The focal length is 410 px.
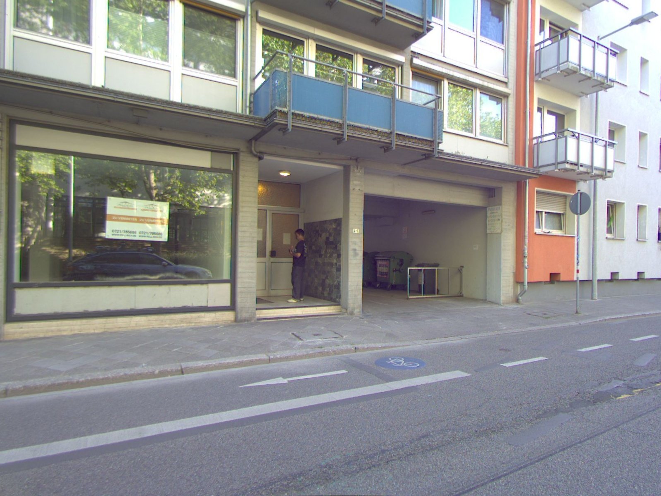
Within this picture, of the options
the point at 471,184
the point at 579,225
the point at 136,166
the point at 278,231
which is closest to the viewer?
the point at 136,166

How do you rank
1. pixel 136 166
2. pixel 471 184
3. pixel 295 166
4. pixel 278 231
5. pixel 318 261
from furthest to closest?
pixel 471 184 > pixel 278 231 > pixel 318 261 > pixel 295 166 > pixel 136 166

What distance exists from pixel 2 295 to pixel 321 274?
245 inches

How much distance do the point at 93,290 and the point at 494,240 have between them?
10.3 m

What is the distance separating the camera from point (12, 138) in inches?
262

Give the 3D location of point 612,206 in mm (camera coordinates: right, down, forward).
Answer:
(10739, -1510, 15084)

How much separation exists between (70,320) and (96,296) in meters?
0.53

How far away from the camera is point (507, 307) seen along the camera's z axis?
10.9 meters

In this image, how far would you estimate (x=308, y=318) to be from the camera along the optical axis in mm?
8516

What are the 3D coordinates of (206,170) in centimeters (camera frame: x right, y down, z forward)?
(-250, -150, 834)

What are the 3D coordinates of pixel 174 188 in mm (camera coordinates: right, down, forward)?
(-4131, -1524, 11011)

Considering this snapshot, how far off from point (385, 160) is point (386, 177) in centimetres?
77

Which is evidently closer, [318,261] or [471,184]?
[318,261]

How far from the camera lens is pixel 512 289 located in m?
12.2

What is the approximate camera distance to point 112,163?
779 cm

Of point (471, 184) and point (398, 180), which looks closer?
point (398, 180)

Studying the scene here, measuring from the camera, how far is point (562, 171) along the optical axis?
12429mm

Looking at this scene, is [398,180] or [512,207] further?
[512,207]

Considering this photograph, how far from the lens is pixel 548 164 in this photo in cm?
1173

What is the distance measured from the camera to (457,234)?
13570 mm

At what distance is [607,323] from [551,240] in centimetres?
415

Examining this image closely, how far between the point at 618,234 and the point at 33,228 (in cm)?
1900

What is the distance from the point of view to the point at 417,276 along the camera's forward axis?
14383 millimetres
